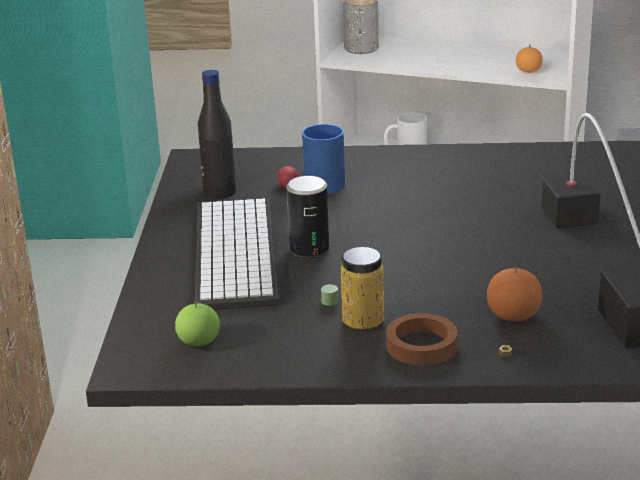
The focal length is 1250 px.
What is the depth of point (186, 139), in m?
4.155
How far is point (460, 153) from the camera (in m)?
2.403
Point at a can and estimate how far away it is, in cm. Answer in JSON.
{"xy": [308, 216], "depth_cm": 200.9}
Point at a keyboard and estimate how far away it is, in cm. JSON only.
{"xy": [235, 255], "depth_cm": 203.8}
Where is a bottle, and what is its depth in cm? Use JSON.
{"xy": [215, 141], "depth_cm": 220.9}
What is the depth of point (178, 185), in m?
2.320
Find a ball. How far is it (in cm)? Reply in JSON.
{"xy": [286, 175], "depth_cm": 226.7}
